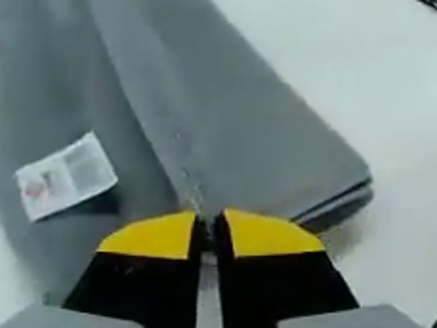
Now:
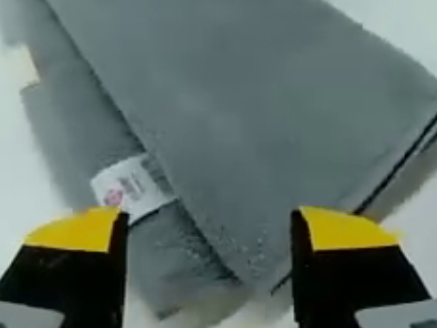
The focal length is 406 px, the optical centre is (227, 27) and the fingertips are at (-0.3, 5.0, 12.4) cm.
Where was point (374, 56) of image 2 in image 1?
[298, 118]
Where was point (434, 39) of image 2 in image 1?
[370, 127]
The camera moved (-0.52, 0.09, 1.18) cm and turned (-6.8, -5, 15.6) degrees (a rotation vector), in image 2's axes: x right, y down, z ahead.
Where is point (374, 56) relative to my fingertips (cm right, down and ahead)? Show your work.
Same point in image 1: (298, 118)
Lens distortion: too large to triangulate
Estimated depth: about 23.3 cm
Right of the camera: about 8.9 cm
Down from the camera: about 1.7 cm
From the fingertips = (right, down, depth) - fingertips = (8.9, 1.7, 23.3) - (-0.3, 5.0, 12.4) = (9.2, -3.3, 10.9) cm
If I closed now, would that point be between the fingertips? no
